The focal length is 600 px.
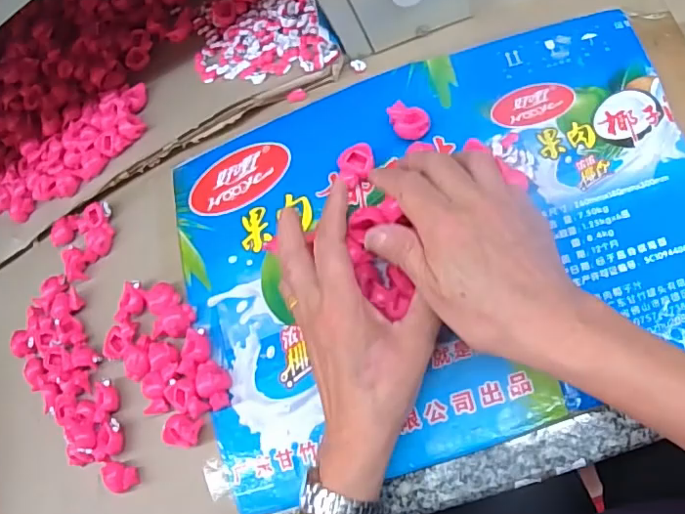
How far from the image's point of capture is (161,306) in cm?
45.9

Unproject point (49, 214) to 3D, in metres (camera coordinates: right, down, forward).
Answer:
(-0.294, -0.050, 0.544)

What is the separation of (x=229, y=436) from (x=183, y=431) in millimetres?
35

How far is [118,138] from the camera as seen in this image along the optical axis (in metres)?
0.525

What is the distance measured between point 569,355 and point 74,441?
0.385m

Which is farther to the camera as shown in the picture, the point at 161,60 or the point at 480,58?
the point at 161,60

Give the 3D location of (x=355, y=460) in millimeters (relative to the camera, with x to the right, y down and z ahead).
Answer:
(4, 114, 330)

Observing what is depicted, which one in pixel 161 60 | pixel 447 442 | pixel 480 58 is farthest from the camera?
pixel 161 60

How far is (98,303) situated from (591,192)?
419 millimetres

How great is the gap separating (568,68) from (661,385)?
268mm

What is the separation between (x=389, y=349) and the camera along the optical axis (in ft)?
1.120

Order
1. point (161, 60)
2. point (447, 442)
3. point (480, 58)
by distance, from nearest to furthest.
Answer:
point (447, 442)
point (480, 58)
point (161, 60)

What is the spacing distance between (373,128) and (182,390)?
0.245 m

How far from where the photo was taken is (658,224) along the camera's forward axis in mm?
366

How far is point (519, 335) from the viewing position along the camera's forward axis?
11.74 inches

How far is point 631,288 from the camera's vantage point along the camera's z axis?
359 mm

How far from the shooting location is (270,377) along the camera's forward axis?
1.417 feet

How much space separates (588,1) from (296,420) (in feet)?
1.331

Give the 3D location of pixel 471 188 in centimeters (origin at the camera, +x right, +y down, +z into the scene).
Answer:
(7.2, -4.0, 33.8)

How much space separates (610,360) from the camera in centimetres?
27.6

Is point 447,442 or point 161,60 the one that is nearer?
point 447,442

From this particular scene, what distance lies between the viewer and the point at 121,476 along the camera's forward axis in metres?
0.435
